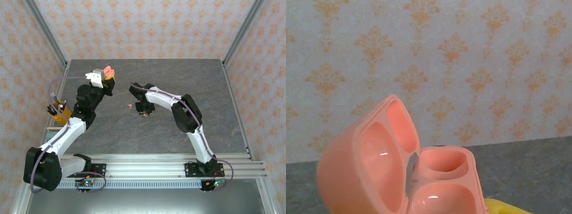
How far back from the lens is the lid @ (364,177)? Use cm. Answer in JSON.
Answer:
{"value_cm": 5.7}
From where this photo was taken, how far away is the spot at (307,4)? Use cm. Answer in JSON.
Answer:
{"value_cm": 41.3}
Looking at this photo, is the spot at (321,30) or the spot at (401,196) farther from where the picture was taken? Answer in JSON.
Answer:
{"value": "spot at (321,30)"}
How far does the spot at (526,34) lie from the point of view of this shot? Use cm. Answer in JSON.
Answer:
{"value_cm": 56.7}
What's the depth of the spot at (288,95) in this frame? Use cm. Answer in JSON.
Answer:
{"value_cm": 46.5}
